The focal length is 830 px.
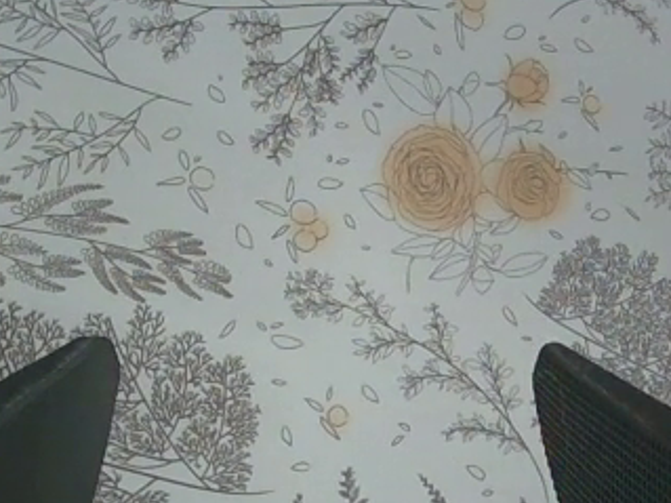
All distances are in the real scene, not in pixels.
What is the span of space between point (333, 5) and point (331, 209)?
7.3 centimetres

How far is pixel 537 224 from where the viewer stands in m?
0.317

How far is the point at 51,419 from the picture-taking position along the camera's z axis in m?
0.117

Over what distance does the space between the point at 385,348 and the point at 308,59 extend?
106 millimetres

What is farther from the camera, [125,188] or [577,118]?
[577,118]

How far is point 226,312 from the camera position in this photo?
27.8 cm

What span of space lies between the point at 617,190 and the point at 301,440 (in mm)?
160

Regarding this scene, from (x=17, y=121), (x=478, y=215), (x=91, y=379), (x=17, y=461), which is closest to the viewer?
(x=17, y=461)

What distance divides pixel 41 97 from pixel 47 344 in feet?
0.257

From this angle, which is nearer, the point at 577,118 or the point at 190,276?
the point at 190,276

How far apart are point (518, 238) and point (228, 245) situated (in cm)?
11.2

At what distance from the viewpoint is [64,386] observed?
12.2cm

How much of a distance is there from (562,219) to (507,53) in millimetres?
67

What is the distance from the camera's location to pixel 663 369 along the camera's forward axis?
1.090 ft

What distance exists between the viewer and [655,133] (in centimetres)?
33.7

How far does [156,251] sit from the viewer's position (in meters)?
0.272

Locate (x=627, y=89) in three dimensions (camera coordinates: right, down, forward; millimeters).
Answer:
(118, -65, 334)

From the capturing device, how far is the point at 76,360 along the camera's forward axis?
130 mm

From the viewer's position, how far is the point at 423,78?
30.6 cm

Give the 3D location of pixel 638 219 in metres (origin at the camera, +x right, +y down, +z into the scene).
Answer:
(0.122, -0.013, 0.332)

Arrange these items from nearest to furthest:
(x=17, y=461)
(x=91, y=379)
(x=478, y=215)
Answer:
(x=17, y=461)
(x=91, y=379)
(x=478, y=215)

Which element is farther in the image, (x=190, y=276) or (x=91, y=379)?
(x=190, y=276)

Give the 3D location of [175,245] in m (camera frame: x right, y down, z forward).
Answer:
(-0.053, -0.002, 0.274)
